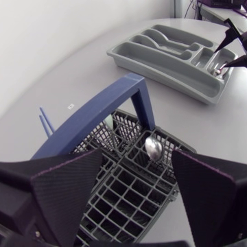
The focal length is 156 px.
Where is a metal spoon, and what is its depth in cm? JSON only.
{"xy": [152, 145], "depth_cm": 15.9}
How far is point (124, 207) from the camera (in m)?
0.142
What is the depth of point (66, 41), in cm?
57.3
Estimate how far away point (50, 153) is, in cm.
8.1
